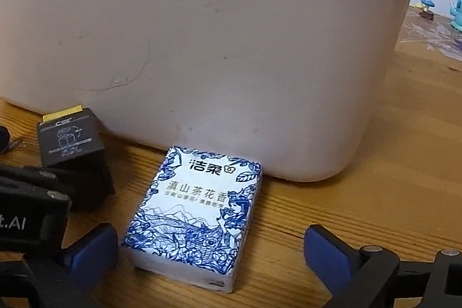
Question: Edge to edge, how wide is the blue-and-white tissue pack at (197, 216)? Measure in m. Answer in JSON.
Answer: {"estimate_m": 0.047}

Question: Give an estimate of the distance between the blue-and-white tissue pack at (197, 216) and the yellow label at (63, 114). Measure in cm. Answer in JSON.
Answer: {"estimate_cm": 9.7}

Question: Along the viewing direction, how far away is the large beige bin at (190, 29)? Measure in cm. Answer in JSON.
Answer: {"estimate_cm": 13.4}

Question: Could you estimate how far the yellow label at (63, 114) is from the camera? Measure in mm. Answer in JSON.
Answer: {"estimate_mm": 183}

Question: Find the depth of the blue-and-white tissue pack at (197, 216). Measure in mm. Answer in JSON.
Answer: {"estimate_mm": 146}

